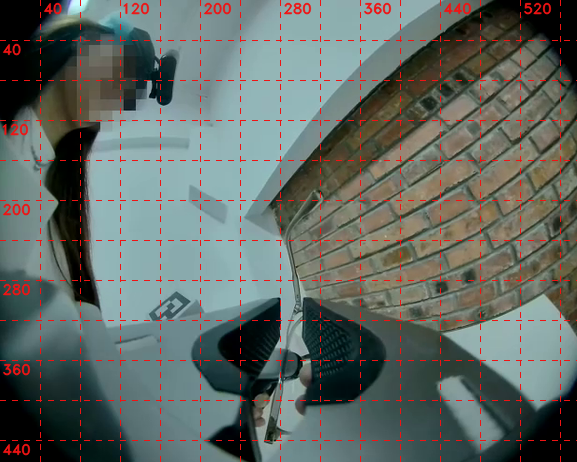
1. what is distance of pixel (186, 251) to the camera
approximately 21.4 inches
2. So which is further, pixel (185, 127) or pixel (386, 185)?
pixel (185, 127)
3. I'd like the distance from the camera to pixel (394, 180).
approximately 12.1 inches
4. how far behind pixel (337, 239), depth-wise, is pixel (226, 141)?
approximately 8.7 inches
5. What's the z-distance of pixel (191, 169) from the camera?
approximately 27.4 inches
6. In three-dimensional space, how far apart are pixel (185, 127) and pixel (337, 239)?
approximately 49.5 inches
